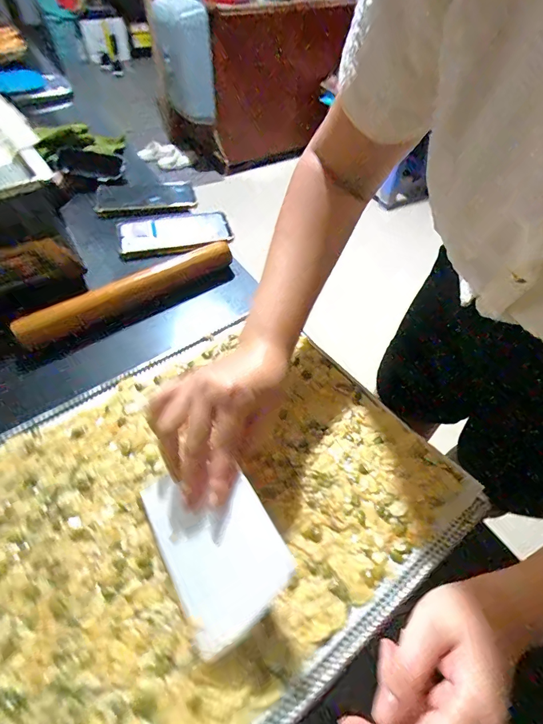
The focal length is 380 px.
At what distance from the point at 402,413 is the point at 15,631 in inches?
23.37

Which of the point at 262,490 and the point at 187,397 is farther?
the point at 262,490

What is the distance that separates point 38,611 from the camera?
28.0cm

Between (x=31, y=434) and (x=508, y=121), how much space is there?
17.51 inches

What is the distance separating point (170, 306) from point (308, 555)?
33.6 cm

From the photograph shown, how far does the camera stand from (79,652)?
0.27 metres

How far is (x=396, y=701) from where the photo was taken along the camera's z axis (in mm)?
218

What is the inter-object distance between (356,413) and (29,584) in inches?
12.33

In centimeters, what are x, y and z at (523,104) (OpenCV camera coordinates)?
(13.1, -13.4, 19.8)

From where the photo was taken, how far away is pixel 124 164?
2.265ft

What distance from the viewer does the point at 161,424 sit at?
288mm

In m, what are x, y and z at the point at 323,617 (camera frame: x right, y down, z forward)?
(0.039, 0.190, 0.283)

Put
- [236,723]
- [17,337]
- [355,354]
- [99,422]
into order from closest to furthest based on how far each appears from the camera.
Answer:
[236,723], [99,422], [17,337], [355,354]

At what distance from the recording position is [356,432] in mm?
380

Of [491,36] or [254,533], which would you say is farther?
[254,533]

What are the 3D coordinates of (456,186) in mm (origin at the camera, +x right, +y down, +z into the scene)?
(127, -120, 261)

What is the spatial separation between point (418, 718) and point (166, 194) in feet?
2.37

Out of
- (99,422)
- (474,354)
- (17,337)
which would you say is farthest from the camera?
(474,354)

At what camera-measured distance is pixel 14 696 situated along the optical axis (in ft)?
0.82

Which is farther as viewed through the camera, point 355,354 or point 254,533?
point 355,354

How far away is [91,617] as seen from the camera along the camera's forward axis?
27.7cm

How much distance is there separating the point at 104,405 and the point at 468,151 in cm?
37.7

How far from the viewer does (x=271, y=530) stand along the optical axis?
268 millimetres
